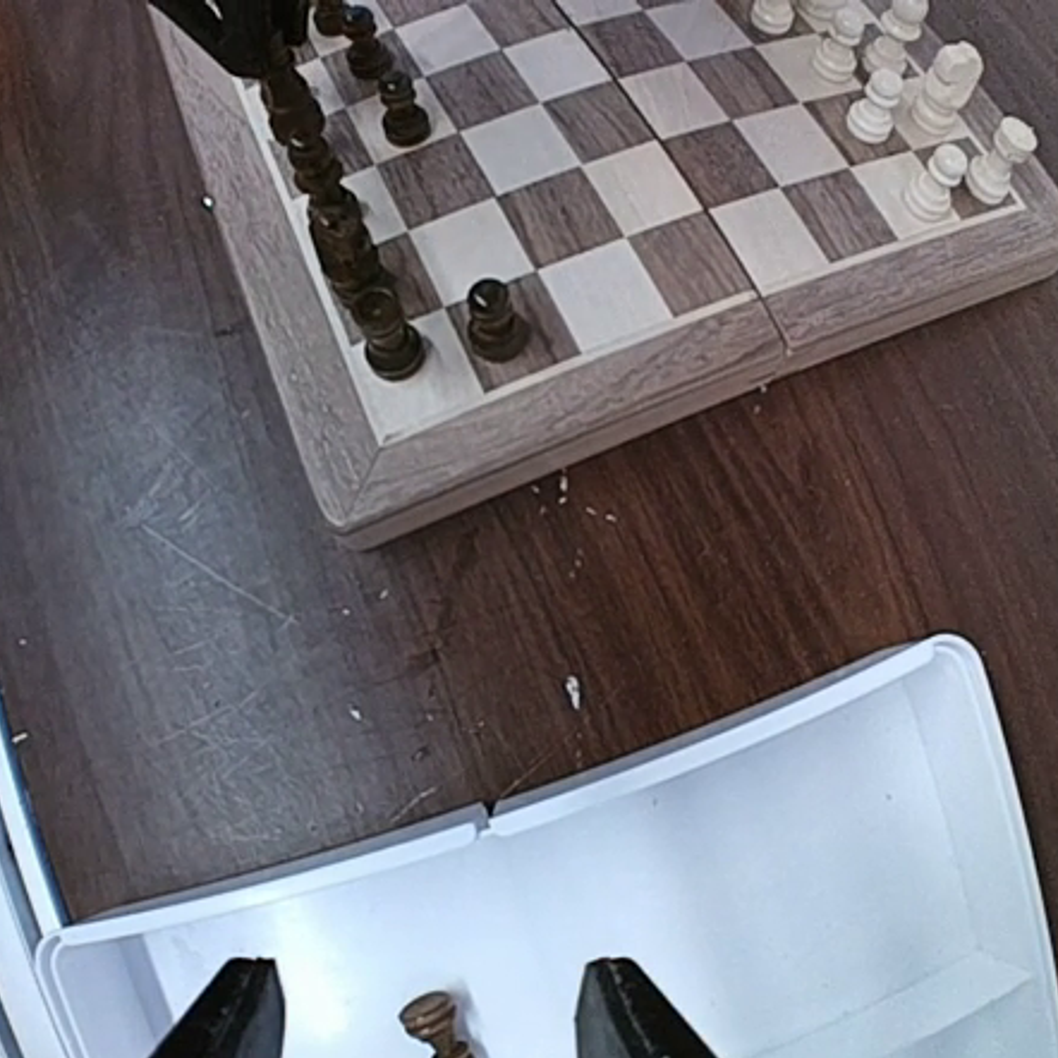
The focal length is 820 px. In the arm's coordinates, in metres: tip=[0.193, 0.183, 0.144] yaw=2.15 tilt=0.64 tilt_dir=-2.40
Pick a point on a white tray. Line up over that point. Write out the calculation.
White tray: at (812, 862)
Spot straight below the gripper: (488, 860)
Gap right in the picture ≈ 0.095 m
Gap up in the picture ≈ -0.007 m
Picture right, in the arm's axes = (cos(yaw), sin(yaw)) = (cos(2.15), sin(2.15)) = (-0.547, 0.837)
Picture up, in the arm's axes = (-sin(yaw), cos(yaw)) = (-0.837, -0.547)
Move = gap right · picture right + gap up · picture up = 0.095 · (-0.547, 0.837) + (-0.007) · (-0.837, -0.547) = (-0.046, 0.083) m
Goal = tip + move = (0.193, 0.183) + (-0.046, 0.083) = (0.147, 0.266) m
Distance to move = √((-0.046)² + 0.083²) = 0.095 m
Lined up before the move (within 0.02 m)? 0.095 ≥ 0.02, so no
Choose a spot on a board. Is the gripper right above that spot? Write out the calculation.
Board: at (640, 161)
Spot straight below the gripper: (488, 860)
Gap right in the picture ≈ 0.059 m
Gap up in the picture ≈ 0.207 m
Picture right, in the arm's axes = (cos(yaw), sin(yaw)) = (cos(2.15), sin(2.15)) = (-0.547, 0.837)
Picture up, in the arm's axes = (-sin(yaw), cos(yaw)) = (-0.837, -0.547)
Move = gap right · picture right + gap up · picture up = 0.059 · (-0.547, 0.837) + 0.207 · (-0.837, -0.547) = (-0.206, -0.064) m
Goal = tip + move = (0.193, 0.183) + (-0.206, -0.064) = (-0.013, 0.119) m
Distance to move = √((-0.206)² + (-0.064)²) = 0.216 m
Lined up (within 0.02 m)? 0.216 ≥ 0.02, so no
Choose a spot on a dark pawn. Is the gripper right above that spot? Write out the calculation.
Dark pawn: at (408, 125)
Spot straight below the gripper: (488, 860)
Gap right in the picture ≈ -0.013 m
Gap up in the picture ≈ 0.225 m
Picture right, in the arm's axes = (cos(yaw), sin(yaw)) = (cos(2.15), sin(2.15)) = (-0.547, 0.837)
Picture up, in the arm's axes = (-sin(yaw), cos(yaw)) = (-0.837, -0.547)
Move = gap right · picture right + gap up · picture up = -0.013 · (-0.547, 0.837) + 0.225 · (-0.837, -0.547) = (-0.181, -0.134) m
Goal = tip + move = (0.193, 0.183) + (-0.181, -0.134) = (0.012, 0.049) m
Distance to move = √((-0.181)² + (-0.134)²) = 0.225 m
Lined up (within 0.02 m)? 0.225 ≥ 0.02, so no
